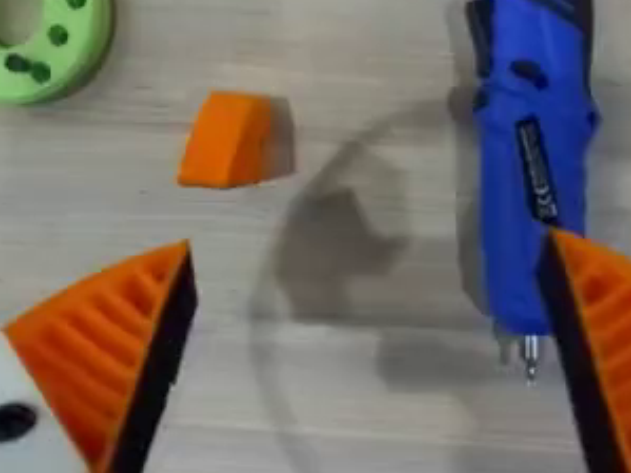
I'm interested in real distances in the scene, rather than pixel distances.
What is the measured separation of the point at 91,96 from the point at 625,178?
10.26 inches

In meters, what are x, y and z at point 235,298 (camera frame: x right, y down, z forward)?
(-0.039, 0.031, 0.385)

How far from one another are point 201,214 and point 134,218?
1.34 inches

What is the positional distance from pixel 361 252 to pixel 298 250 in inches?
1.22

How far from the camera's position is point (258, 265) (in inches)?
15.04

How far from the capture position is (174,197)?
15.08 inches

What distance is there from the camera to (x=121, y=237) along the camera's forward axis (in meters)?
0.387

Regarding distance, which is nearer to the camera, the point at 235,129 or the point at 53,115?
the point at 235,129

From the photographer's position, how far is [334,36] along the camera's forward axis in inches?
14.45

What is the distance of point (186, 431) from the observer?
0.395 metres

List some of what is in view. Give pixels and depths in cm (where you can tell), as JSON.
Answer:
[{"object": "lime-green ring-shaped disc", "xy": [9, 5]}, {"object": "blue powered screwdriver", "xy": [528, 125], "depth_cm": 32.1}]

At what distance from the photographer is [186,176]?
293mm

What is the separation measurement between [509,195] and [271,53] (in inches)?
5.26

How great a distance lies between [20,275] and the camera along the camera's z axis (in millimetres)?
395

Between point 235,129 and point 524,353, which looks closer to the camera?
point 235,129

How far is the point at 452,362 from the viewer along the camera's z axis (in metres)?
0.377

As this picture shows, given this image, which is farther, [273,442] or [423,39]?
[273,442]

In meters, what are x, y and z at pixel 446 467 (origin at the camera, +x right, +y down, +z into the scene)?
(0.065, 0.115, 0.383)
